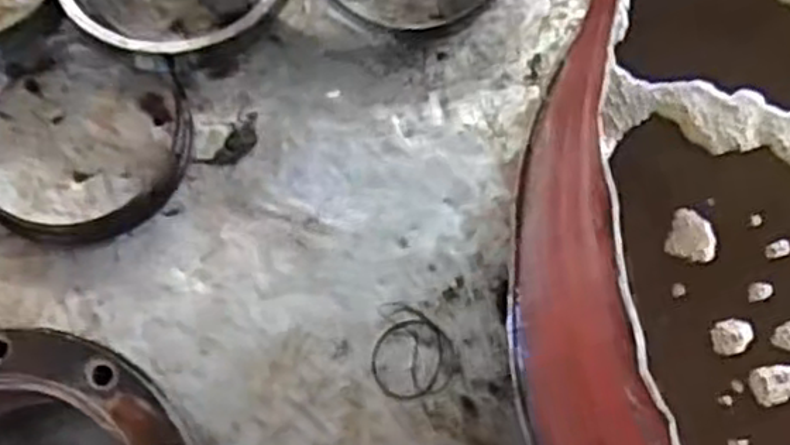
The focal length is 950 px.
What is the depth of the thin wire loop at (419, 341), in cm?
68.5
